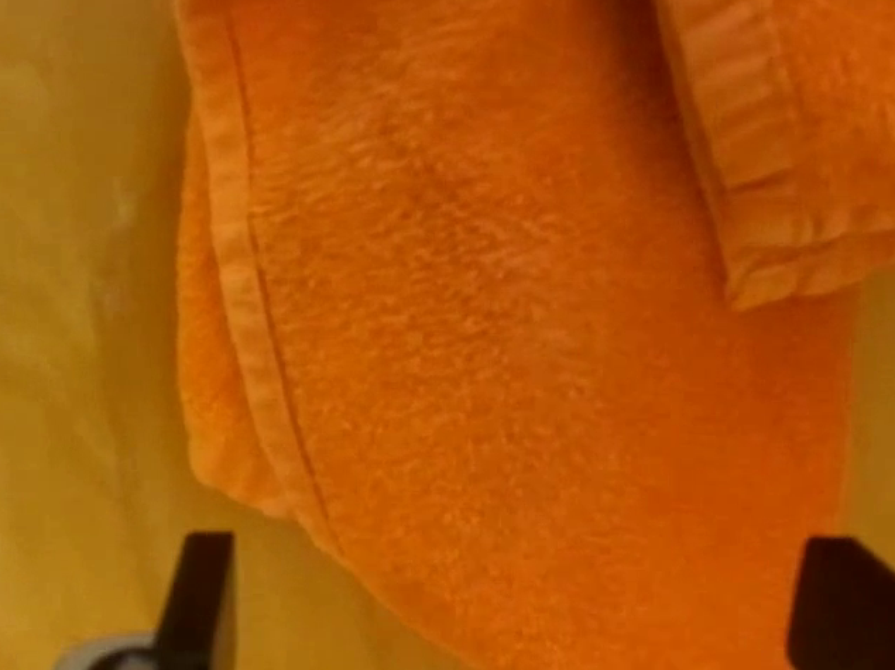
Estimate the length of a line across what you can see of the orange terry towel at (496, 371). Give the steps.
Physical span: about 13.5 cm
Endpoints: (179, 371), (846, 371)
Span in pixels = 846 - 179 = 667 px
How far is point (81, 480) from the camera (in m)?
0.211
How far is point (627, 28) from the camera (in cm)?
15.8
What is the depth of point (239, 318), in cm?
18.1
